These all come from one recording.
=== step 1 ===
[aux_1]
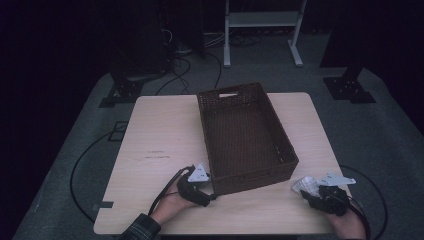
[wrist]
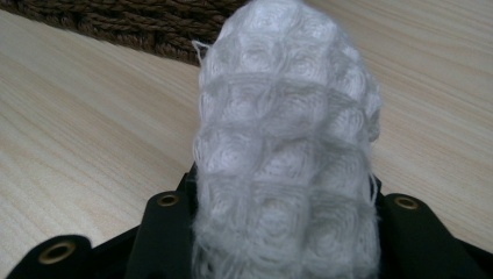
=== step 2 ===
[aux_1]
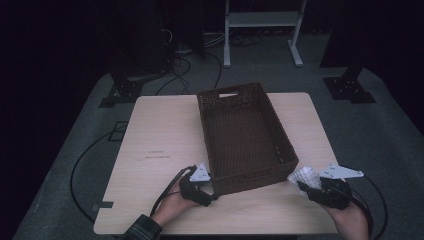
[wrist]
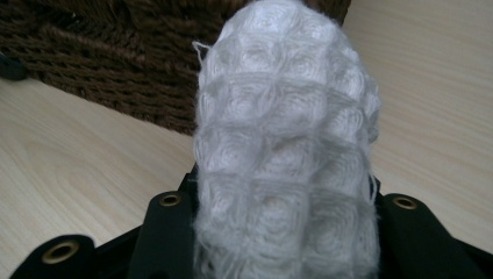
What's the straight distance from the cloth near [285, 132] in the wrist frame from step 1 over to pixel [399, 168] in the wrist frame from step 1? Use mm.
Approx. 93 mm.

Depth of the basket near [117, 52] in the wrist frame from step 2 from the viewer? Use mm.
Approx. 155 mm.

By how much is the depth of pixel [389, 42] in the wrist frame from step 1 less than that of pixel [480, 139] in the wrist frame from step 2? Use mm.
49 mm.

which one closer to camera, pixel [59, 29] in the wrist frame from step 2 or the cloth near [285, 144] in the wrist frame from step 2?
The cloth near [285, 144] in the wrist frame from step 2.

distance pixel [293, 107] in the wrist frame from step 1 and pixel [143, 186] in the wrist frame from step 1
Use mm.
Approx. 85 mm.

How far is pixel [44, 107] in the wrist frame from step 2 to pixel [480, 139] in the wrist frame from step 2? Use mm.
Approx. 380 mm.

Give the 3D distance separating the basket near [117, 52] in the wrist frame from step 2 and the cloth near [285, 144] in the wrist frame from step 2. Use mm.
Approx. 139 mm.

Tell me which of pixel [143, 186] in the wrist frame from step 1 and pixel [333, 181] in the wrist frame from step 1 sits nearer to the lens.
Pixel [333, 181] in the wrist frame from step 1.

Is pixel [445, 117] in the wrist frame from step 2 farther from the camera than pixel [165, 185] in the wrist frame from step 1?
Yes.

